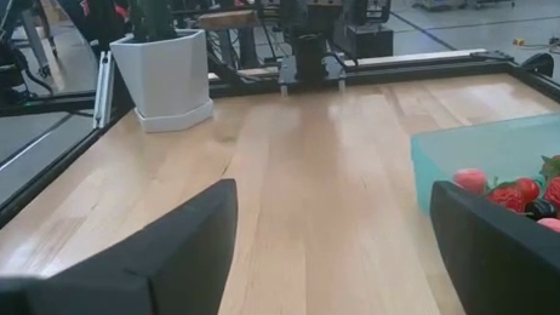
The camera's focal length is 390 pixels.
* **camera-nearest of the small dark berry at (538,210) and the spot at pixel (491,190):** the small dark berry at (538,210)
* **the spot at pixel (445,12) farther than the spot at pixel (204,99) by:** 4.092 m
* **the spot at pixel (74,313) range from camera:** 0.044 m
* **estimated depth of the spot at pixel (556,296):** 0.060 m
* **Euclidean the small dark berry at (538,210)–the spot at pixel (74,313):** 0.332 m
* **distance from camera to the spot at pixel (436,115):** 0.568 m
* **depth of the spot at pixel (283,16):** 0.539 m
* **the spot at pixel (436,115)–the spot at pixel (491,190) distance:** 0.243 m
